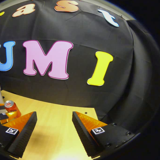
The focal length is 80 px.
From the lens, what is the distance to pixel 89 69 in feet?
1.743

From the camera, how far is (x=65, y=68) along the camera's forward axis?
19.73 inches

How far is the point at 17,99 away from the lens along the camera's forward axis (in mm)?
519

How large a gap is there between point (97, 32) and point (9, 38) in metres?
0.685

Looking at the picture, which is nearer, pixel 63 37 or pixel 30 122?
pixel 30 122

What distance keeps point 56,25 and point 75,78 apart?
1.513 ft

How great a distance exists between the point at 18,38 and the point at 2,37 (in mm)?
186

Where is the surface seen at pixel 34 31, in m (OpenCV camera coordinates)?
(-0.268, -0.392, 0.340)

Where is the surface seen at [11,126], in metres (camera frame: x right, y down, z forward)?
(-0.084, 0.077, 0.048)

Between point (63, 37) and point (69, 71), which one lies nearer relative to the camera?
point (63, 37)

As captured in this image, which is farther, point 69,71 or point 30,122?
point 69,71

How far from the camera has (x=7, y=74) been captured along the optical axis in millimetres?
424

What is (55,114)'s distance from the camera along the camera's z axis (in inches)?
21.44

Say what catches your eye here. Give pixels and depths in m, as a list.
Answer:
- booth wall (67, 95): 0.621 m

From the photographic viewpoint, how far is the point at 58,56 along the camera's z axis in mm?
455

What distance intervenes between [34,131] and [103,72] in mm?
682

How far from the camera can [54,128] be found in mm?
401

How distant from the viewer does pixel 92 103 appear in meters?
0.697
